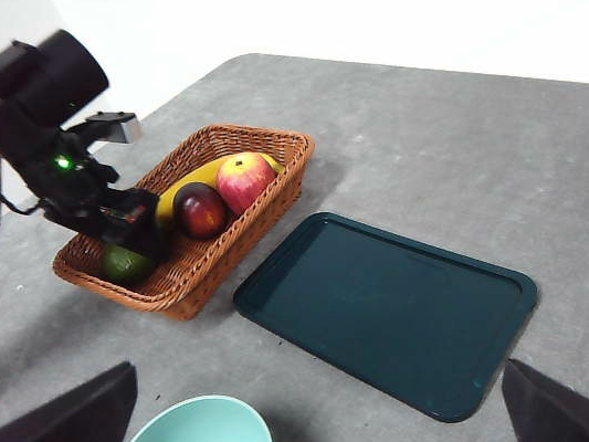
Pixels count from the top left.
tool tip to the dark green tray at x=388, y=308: 0.362 m.
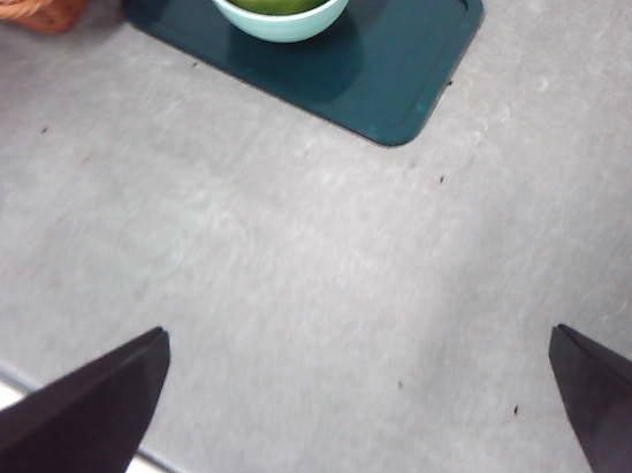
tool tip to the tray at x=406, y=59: 0.342 m.
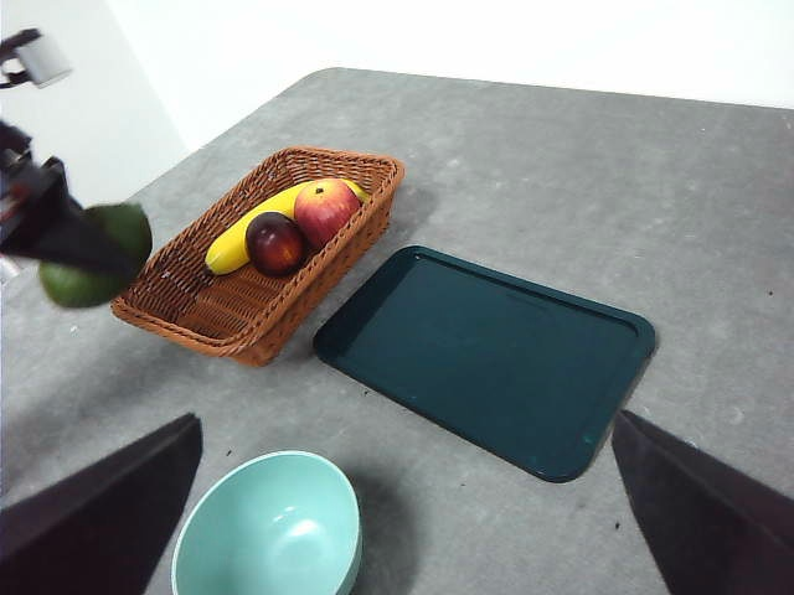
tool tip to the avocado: 0.369 m.
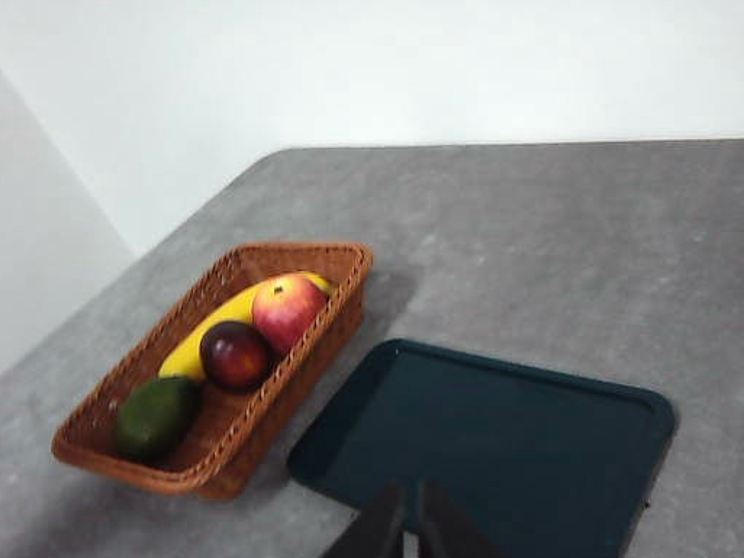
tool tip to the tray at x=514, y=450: 0.369 m.
